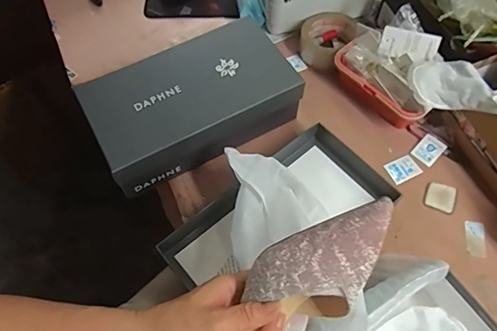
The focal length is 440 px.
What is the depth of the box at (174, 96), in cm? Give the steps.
Edges: (98, 144), (285, 60)
Real size ≈ 31.3 cm
Apparent size = √((285 - 98)² + (144 - 60)²) = 205 px
Depth = focal length · real size / apparent size = 440 · 31.3 / 205 = 67.2 cm
